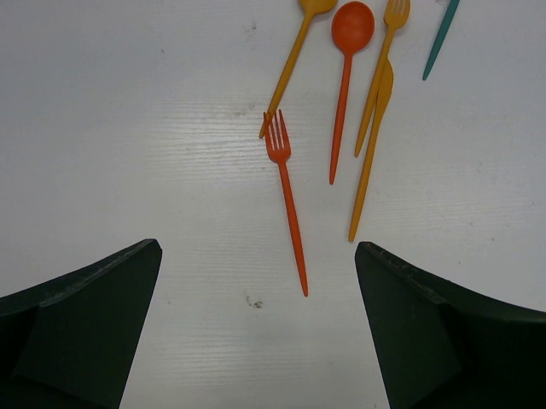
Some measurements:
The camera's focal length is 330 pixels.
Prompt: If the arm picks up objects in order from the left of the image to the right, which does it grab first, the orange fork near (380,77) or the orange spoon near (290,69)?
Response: The orange spoon

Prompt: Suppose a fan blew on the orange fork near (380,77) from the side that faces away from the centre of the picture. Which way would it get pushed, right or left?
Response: Left

